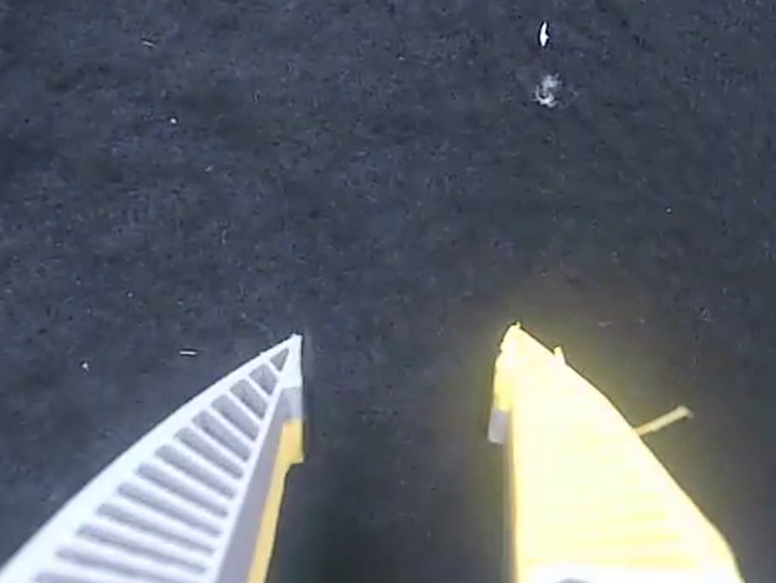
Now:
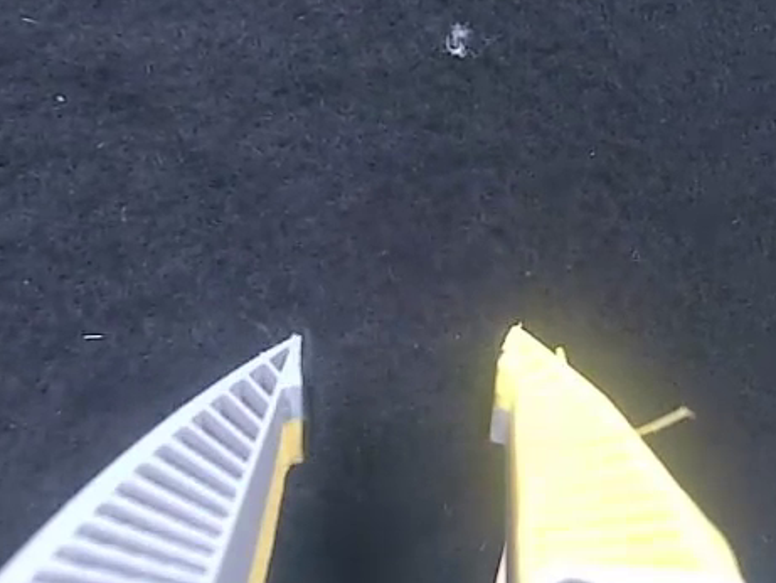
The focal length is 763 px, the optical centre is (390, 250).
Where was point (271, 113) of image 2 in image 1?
[367, 149]
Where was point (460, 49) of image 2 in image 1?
[549, 99]
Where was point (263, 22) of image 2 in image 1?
[365, 61]
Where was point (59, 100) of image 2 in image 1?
[172, 122]
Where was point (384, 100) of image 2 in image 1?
[474, 143]
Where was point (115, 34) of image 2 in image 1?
[228, 63]
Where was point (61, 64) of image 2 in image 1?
[177, 89]
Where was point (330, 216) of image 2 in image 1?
[416, 253]
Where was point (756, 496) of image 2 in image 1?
out of view
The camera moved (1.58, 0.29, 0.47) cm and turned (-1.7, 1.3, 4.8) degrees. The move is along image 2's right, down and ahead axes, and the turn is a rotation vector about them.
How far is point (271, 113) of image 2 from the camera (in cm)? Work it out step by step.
Match in image 1: (367, 149)
Lens distortion: small
With the camera's turn undone = (367, 149) rotated by (1.7, -1.3, -4.8) degrees = (340, 129)
Parallax in x = 340 - 271 = 69 px
Pixels from centre = 340 - 390 = -50 px
Depth = (focal length × move right - pixels from centre × move ahead) / parallax = (763 × 1.58 - (-50) × 0.47) / 69 = (1205.54 - (-23.5)) / 69 = 1229.04 / 69 = 17.8 cm
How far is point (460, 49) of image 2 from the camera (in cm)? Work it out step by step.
Match in image 1: (549, 99)
Lens distortion: small
With the camera's turn undone = (549, 99) rotated by (1.7, -1.3, -4.8) degrees = (518, 64)
Parallax in x = 518 - 460 = 58 px
Pixels from centre = 518 - 390 = 128 px
Depth = (focal length × move right - pixels from centre × move ahead) / parallax = (763 × 1.58 - 128 × 0.47) / 58 = (1205.54 - 60.16) / 58 = 1145.38 / 58 = 19.7 cm
